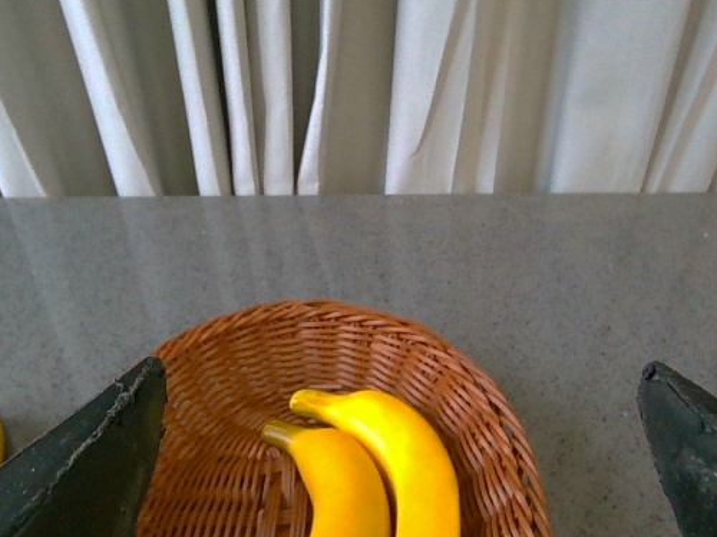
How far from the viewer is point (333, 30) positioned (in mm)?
533

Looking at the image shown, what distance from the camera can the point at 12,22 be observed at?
56.2 centimetres

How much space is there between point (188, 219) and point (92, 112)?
167mm

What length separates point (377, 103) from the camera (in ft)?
1.983

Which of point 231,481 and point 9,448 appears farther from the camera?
point 9,448

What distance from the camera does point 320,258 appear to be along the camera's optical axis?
54.6cm

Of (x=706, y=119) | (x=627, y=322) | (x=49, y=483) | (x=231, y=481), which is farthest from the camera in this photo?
(x=706, y=119)

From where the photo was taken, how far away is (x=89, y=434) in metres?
0.077

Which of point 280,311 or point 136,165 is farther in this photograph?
point 136,165

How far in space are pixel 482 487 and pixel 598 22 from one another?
0.447m

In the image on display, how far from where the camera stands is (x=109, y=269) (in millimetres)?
534

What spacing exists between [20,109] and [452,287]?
1.599ft

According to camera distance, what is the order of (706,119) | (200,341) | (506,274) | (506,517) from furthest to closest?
(706,119) → (506,274) → (200,341) → (506,517)

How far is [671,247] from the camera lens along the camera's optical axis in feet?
1.816

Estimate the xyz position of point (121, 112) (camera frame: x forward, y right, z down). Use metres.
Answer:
(0.588, -0.248, -0.164)

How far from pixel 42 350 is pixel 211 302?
0.442 feet

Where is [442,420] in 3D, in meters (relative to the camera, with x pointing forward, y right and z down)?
(0.341, 0.050, 0.090)

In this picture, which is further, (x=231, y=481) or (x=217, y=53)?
(x=217, y=53)

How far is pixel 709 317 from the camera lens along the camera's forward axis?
1.536 ft

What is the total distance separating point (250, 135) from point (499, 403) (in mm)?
414

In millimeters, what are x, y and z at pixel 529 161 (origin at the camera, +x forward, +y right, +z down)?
(647, 195, -123)

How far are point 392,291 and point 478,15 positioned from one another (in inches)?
10.33

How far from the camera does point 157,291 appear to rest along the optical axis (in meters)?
0.508
